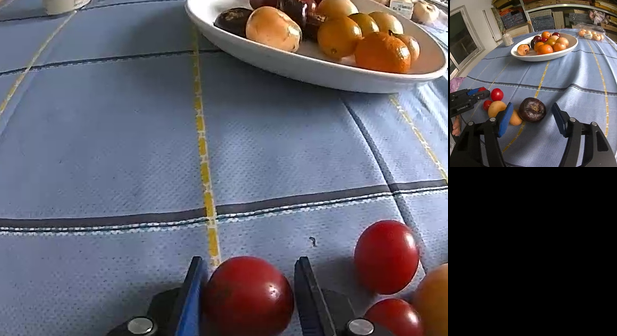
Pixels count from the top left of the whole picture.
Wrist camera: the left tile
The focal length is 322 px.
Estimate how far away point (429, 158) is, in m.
0.200
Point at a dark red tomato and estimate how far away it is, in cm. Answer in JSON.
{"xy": [248, 297], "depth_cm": 10.2}
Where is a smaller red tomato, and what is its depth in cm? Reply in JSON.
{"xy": [396, 319], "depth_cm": 10.4}
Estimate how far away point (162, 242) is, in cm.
13.9
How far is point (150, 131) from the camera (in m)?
0.185
